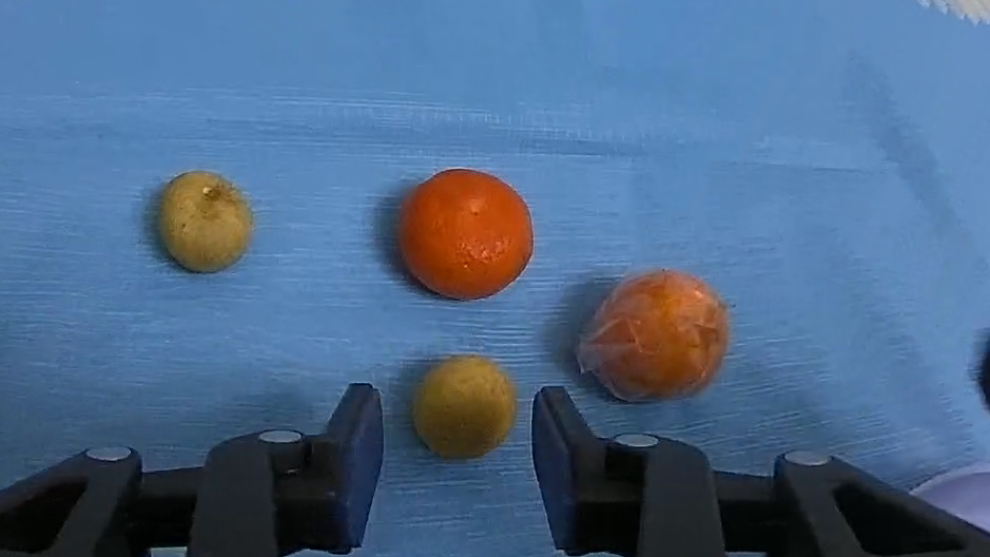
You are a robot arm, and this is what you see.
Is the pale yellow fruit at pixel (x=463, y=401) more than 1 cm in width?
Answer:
Yes
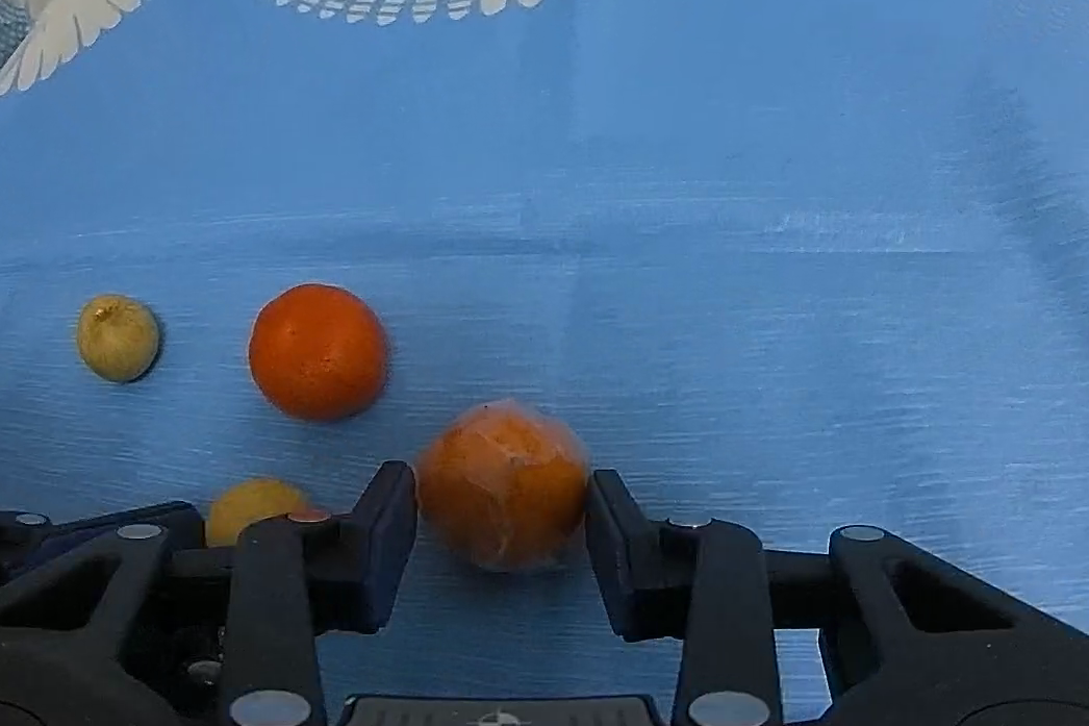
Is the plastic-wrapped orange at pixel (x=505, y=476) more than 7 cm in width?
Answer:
No
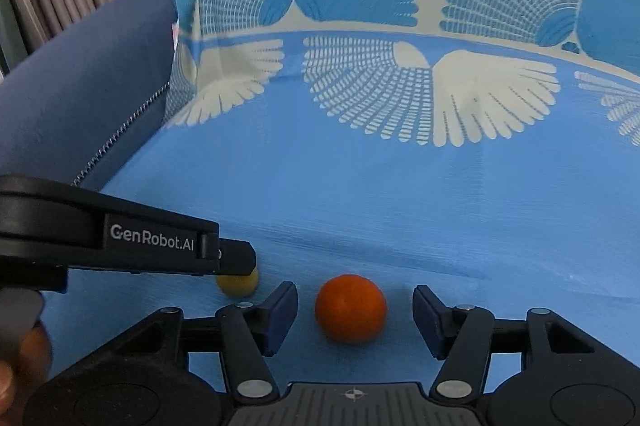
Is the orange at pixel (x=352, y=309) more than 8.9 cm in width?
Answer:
No
